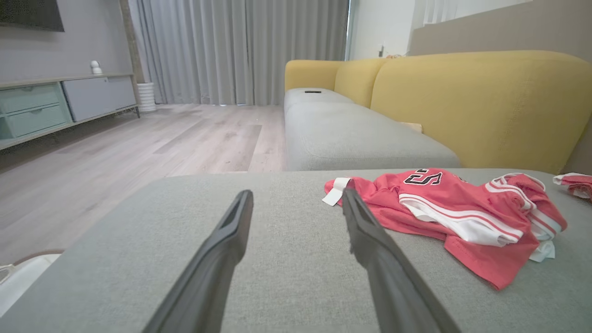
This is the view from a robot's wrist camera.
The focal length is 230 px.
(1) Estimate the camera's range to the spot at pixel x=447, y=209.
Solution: 322 mm
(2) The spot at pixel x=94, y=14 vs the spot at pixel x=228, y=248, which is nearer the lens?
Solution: the spot at pixel x=228, y=248
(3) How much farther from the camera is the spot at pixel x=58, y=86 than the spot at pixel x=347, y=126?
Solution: 695 mm
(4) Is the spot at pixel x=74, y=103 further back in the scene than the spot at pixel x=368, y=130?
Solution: yes
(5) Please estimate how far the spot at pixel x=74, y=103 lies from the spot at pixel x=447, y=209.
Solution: 2583 mm
